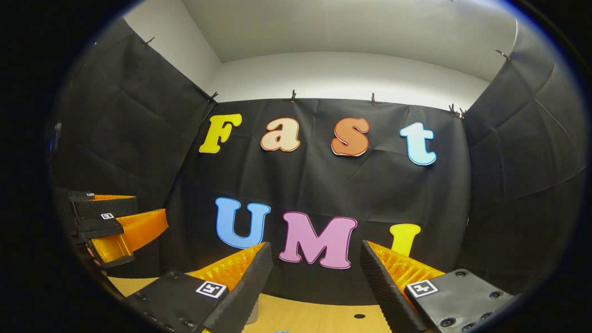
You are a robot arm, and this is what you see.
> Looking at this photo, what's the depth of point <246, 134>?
1187 mm or so.
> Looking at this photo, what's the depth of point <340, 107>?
1225 mm or so.
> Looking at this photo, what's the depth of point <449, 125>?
947 mm or so.
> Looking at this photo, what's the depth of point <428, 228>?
692 mm or so.
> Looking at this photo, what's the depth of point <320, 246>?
775 mm or so.
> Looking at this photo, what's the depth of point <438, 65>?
1876 mm or so.
